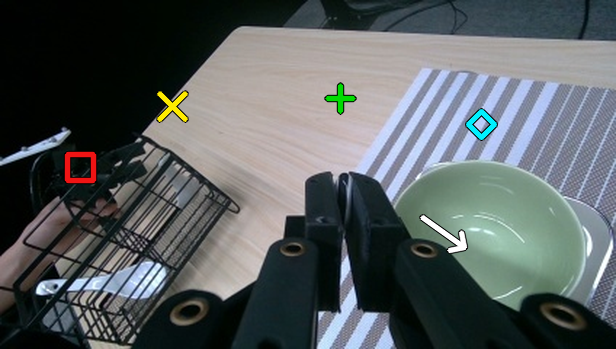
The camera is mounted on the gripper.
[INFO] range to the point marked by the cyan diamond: 33.9 centimetres
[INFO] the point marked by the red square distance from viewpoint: 46.9 centimetres
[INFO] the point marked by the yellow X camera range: 67.0 centimetres
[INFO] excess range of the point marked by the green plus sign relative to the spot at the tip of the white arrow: 18.9 centimetres
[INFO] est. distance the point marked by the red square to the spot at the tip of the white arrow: 51.9 centimetres
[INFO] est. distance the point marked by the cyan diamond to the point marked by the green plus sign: 19.1 centimetres
